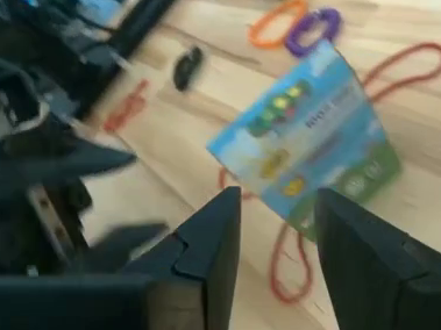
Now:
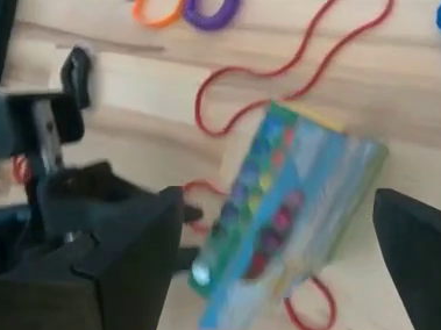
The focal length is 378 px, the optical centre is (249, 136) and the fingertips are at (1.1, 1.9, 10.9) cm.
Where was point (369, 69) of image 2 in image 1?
[410, 108]
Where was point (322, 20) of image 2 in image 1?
[386, 69]
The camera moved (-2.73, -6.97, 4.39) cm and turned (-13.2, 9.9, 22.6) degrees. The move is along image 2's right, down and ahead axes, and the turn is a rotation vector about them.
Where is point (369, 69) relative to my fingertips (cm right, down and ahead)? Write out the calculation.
In image 1: (410, 108)
Lens distortion: small
Without the rotation = (410, 108) rotated by (13.2, -9.9, -22.6) degrees = (306, -26)
Disparity in y = -26 − 69 = -95 px
Pixels from centre = -26 − 136 = -162 px
Depth = (focal length × move down − pixels from centre × move ahead) ÷ disparity = (378 × (-6.97) − (-162) × 4.39) ÷ (-95) = (-2634.66 − (-711.18)) ÷ (-95) = -1923.48 ÷ (-95) = 20.2 cm
Right of the camera = (x − centre x) × depth ÷ focal length = (369 − 249) × 20.2 ÷ 378 = 6.4 cm
Down from the camera = (y − centre y) × depth ÷ focal length = (69 − 136) × 20.2 ÷ 378 = -3.6 cm
Offset = (right, down, depth) − fingertips = (6.4, -3.6, 20.2) − (1.1, 1.9, 10.9) = (5.3, -5.5, 9.3) cm
If I closed now, would that point be between the fingertips? no
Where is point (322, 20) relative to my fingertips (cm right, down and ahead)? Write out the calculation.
In image 1: (386, 69)
Lens distortion: small
Without the rotation = (386, 69) rotated by (13.2, -9.9, -22.6) degrees = (271, -58)
Disparity in y = -58 − 20 = -78 px
Pixels from centre = -58 − 136 = -194 px
Depth = (focal length × move down − pixels from centre × move ahead) ÷ disparity = (378 × (-6.97) − (-194) × 4.39) ÷ (-78) = (-2634.66 − (-851.66)) ÷ (-78) = -1783 ÷ (-78) = 22.9 cm
Right of the camera = (x − centre x) × depth ÷ focal length = (322 − 249) × 22.9 ÷ 378 = 4.4 cm
Down from the camera = (y − centre y) × depth ÷ focal length = (20 − 136) × 22.9 ÷ 378 = -7.0 cm
Offset = (right, down, depth) − fingertips = (4.4, -7.0, 22.9) − (1.1, 1.9, 10.9) = (3.3, -8.9, 12.0) cm
If I closed now, would that point be between the fingertips? no
